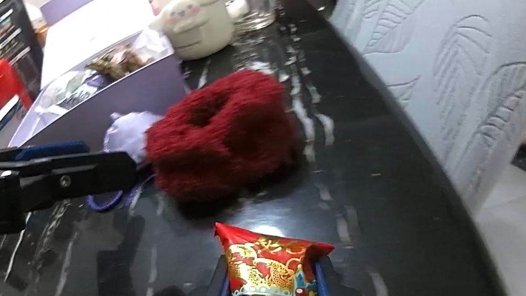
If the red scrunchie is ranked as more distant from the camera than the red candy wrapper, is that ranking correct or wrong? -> correct
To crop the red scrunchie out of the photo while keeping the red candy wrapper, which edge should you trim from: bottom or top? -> top
